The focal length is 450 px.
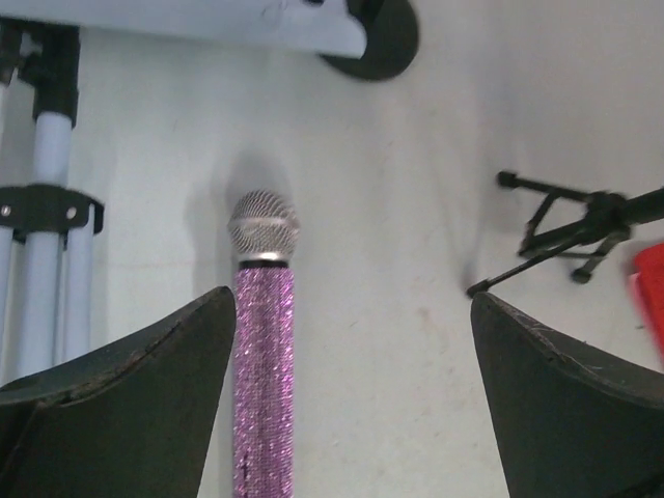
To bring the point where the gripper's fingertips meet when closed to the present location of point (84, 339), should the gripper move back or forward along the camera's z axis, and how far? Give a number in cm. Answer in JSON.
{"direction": "forward", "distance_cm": 10.9}

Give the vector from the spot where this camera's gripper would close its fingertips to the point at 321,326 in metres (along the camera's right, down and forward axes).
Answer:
(-0.014, 0.041, 0.195)

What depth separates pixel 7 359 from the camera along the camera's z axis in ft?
0.884

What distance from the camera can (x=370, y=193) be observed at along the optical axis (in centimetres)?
37.9

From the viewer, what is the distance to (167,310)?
0.320m

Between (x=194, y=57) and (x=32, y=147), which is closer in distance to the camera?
(x=32, y=147)

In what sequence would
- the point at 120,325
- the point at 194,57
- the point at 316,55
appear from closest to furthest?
the point at 120,325
the point at 194,57
the point at 316,55

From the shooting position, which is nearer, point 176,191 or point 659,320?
point 176,191

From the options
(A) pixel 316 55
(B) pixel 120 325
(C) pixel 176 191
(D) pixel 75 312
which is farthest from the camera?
(A) pixel 316 55

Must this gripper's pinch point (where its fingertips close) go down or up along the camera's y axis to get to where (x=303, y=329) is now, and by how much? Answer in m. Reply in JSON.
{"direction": "down", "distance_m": 0.043}

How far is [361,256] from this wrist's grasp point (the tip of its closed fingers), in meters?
0.217

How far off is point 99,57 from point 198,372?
0.321 metres

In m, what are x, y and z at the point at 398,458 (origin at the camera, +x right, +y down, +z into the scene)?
(0.051, 0.160, 0.338)

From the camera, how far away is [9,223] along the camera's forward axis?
0.258m

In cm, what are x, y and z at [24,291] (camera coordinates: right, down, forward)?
(-17.6, 2.4, 26.3)

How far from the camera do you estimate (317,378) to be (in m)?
0.336

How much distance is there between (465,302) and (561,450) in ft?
1.004

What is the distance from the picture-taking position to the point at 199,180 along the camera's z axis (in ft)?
1.132

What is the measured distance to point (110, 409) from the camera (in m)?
0.078

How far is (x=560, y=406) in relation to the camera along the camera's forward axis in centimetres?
8.3

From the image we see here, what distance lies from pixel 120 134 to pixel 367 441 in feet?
0.967

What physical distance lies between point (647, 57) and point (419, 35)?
310mm

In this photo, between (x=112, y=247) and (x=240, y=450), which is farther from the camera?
(x=112, y=247)

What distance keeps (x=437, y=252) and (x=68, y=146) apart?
0.286 meters

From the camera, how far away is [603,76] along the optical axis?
19.10 inches

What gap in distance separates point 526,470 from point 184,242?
11.16 inches

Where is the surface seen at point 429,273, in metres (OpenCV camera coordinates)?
(0.083, 0.021, 0.377)
